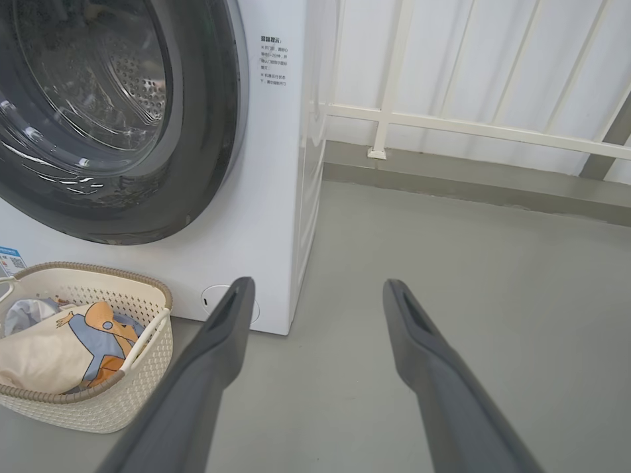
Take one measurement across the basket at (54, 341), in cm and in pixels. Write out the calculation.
Physical size ≈ 23.6 cm
Opposite edges: (34, 418), (75, 263)
Size in pixels = √((75 - 34)² + (418 - 263)²) = 160 px
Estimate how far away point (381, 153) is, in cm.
118.3
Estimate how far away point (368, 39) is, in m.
1.033
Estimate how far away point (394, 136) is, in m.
1.268
